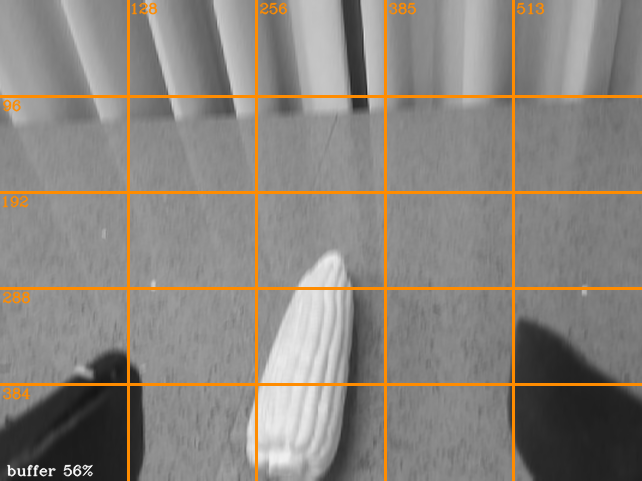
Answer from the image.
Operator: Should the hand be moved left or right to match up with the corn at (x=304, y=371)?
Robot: Left
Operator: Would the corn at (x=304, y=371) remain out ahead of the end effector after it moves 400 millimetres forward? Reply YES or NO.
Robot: NO
